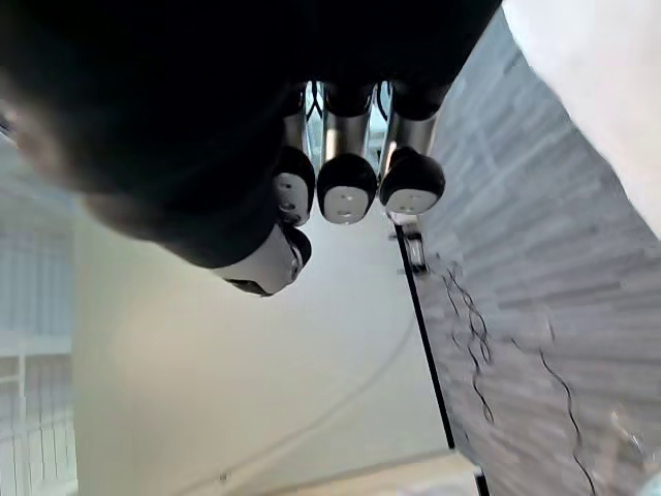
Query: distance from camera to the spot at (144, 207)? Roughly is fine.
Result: around 7 centimetres
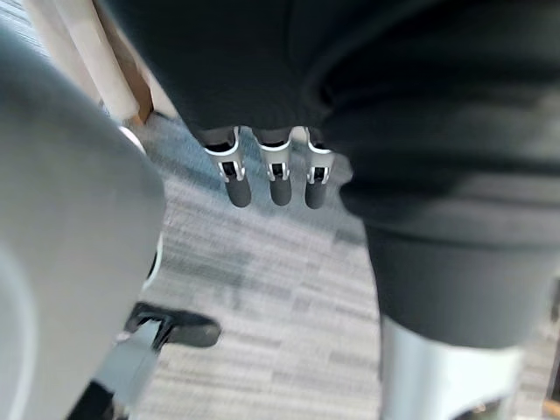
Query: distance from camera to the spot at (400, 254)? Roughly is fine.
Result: around 6 centimetres
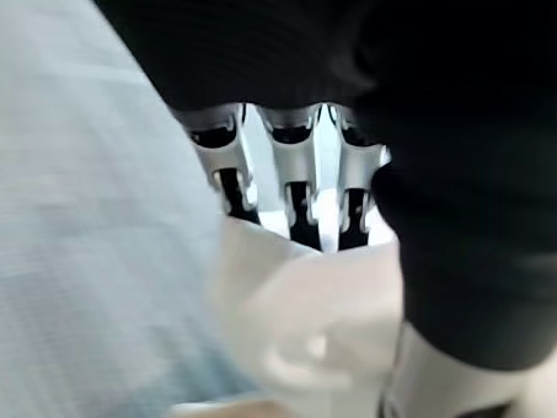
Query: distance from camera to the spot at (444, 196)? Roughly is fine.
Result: around 6 centimetres
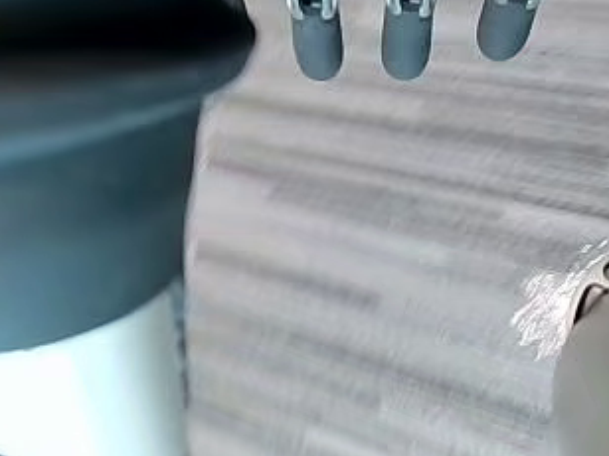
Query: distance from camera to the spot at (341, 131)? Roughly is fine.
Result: around 77 centimetres
